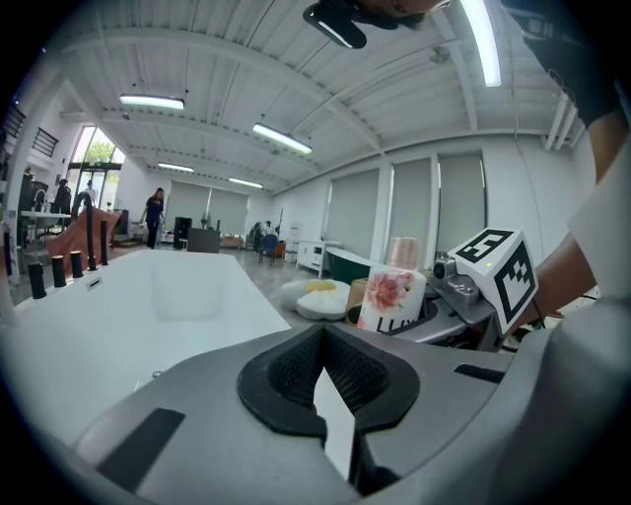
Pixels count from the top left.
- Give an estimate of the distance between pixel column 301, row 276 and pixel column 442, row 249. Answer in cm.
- Approximately 264.9 cm
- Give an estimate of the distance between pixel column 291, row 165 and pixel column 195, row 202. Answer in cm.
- Approximately 366.6 cm
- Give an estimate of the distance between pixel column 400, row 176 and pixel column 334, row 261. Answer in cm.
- Approximately 209.3 cm
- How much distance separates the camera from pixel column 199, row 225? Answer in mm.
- Approximately 4454 mm
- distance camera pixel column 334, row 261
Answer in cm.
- Approximately 247.0 cm
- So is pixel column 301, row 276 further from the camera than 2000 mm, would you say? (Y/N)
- Y
